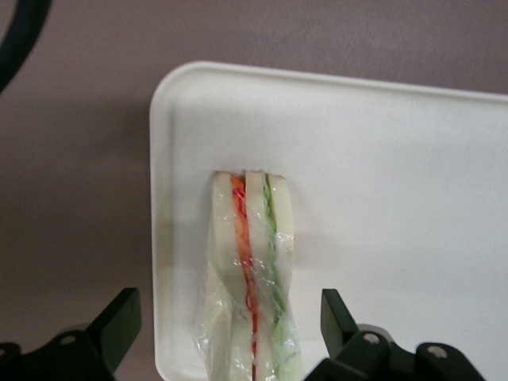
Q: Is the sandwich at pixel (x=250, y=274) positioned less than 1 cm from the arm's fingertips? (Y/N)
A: N
